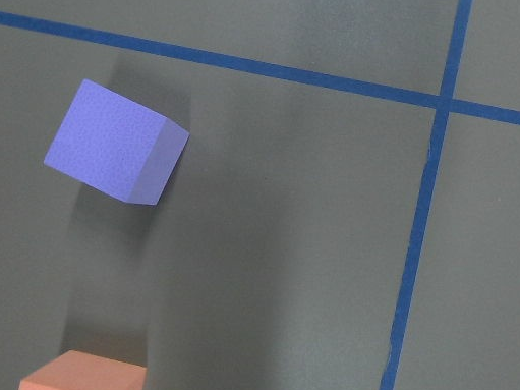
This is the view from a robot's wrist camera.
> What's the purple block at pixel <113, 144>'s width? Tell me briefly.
Approximately 7.8 cm.
